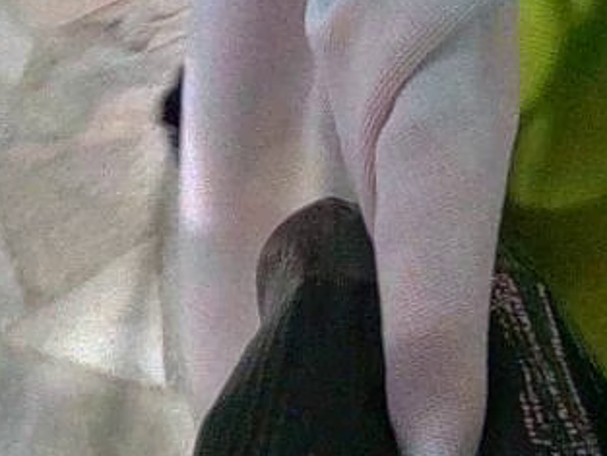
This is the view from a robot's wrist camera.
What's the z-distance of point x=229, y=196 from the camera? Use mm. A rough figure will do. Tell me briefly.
Estimated at 117 mm.

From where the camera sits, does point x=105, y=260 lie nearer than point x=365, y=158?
No

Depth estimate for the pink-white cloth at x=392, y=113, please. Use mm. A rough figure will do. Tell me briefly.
Looks like 67 mm.

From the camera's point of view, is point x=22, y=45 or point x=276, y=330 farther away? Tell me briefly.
Point x=22, y=45 sits farther back.

